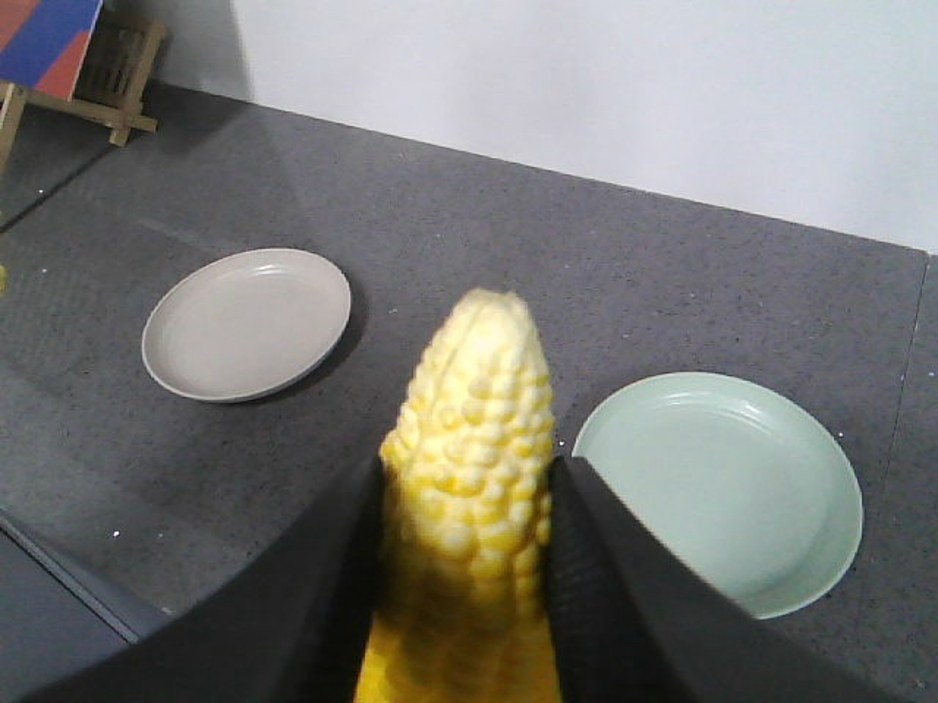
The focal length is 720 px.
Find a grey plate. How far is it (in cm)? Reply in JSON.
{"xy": [246, 324], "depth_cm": 70.7}
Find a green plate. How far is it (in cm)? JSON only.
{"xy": [718, 491], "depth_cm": 52.8}
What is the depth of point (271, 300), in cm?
72.6
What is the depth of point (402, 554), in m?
0.085
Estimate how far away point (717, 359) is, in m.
0.624
